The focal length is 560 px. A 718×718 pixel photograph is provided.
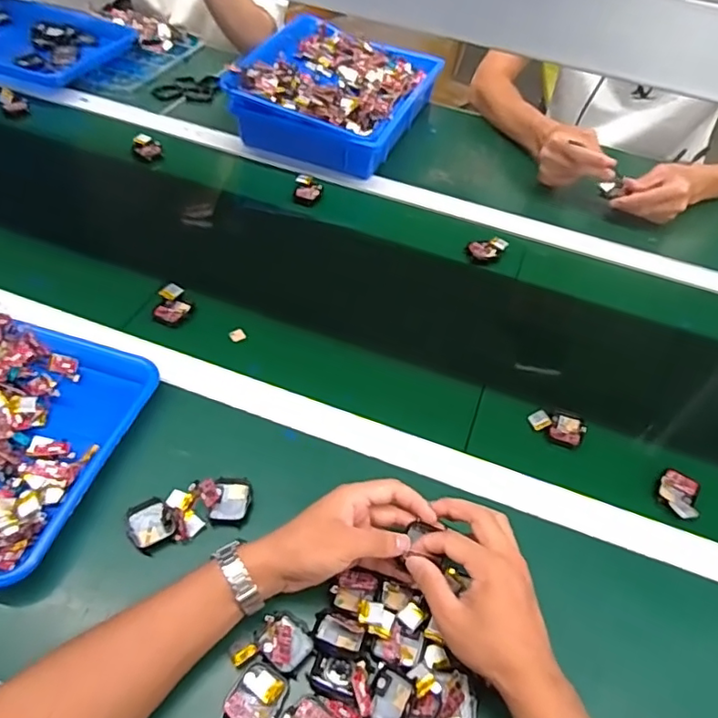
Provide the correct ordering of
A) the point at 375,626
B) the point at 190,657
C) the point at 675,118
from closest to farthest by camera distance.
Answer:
the point at 190,657
the point at 375,626
the point at 675,118

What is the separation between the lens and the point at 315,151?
2.791ft

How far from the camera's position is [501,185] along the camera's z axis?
2.968ft

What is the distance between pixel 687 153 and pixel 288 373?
87.6 cm

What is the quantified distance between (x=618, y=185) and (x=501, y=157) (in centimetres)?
19.6

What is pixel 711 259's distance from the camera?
3.303 feet

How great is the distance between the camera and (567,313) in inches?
43.45

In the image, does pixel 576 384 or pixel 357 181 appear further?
pixel 576 384

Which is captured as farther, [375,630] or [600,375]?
[600,375]

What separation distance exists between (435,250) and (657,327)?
520 mm

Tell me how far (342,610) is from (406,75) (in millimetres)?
865

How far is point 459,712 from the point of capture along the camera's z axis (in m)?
0.404

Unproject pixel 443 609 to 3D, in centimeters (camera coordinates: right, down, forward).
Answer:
(6.1, 18.1, 38.9)

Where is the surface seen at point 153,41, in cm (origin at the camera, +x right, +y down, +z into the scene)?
(-36.8, -56.5, 106.6)

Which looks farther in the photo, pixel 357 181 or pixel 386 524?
pixel 357 181

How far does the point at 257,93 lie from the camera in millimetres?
837

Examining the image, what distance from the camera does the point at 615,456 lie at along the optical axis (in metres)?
0.568

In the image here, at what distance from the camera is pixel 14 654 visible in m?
0.412

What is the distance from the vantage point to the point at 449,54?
229.9 cm

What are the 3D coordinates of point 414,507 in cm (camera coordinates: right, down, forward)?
(4.5, 12.2, 44.6)

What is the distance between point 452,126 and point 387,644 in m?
0.863

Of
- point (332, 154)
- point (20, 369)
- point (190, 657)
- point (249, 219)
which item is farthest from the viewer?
point (249, 219)

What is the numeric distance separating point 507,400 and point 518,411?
1.7 centimetres
